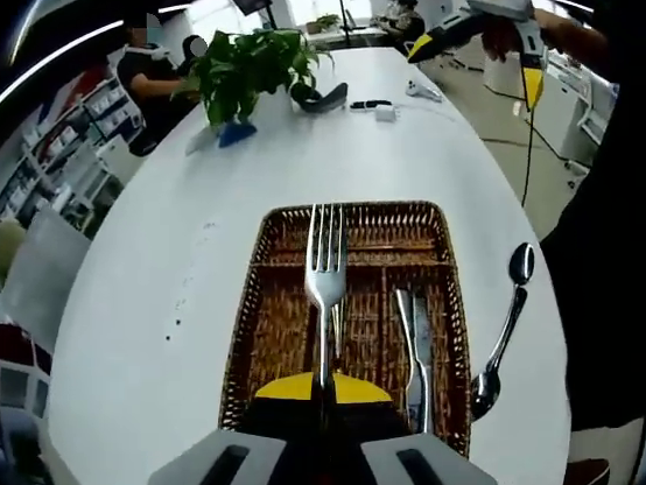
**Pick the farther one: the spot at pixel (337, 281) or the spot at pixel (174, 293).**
The spot at pixel (174, 293)

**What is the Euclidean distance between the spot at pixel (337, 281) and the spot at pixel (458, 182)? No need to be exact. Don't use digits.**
Three hundred seventy-four millimetres

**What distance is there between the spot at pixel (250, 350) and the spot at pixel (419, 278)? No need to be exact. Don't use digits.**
Two hundred thirty-two millimetres

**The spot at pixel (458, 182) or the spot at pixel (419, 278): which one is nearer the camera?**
The spot at pixel (419, 278)

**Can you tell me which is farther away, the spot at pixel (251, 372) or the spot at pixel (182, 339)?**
The spot at pixel (182, 339)

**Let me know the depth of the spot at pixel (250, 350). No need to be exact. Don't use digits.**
Two hundred eighty-one millimetres

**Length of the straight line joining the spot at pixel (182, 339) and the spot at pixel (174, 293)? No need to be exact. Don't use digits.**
Ninety-four millimetres

